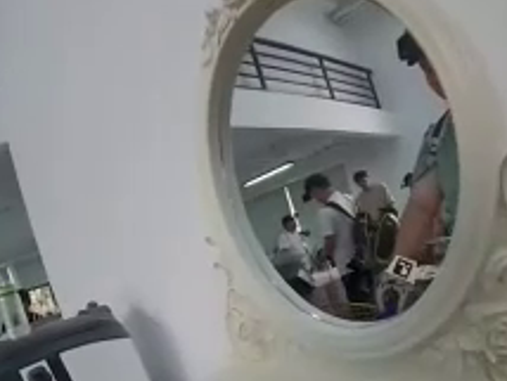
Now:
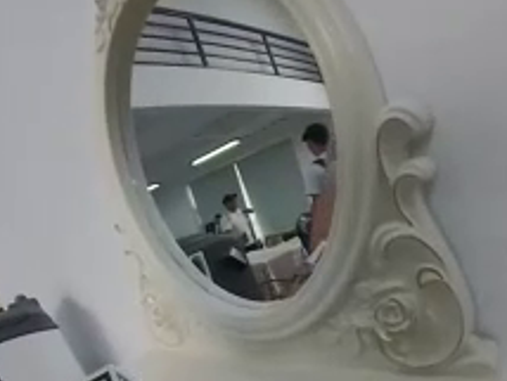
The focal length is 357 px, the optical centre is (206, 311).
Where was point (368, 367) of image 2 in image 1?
out of view
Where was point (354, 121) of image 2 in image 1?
[476, 151]
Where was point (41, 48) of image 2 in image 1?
[132, 61]
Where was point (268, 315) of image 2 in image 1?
[370, 335]
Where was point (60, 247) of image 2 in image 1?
[136, 257]
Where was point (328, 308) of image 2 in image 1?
[435, 330]
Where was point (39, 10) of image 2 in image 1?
[132, 23]
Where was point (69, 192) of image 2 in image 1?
[153, 203]
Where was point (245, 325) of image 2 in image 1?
[344, 343]
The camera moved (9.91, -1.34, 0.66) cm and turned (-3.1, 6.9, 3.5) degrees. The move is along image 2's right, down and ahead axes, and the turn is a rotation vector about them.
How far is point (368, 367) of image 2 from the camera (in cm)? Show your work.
In image 1: out of view, so can't triangulate
Depth by eye ≈ 48.8 cm
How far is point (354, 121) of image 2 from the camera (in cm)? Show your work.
In image 1: (476, 151)
Lens distortion: too large to triangulate
Depth by eye ≈ 36.0 cm
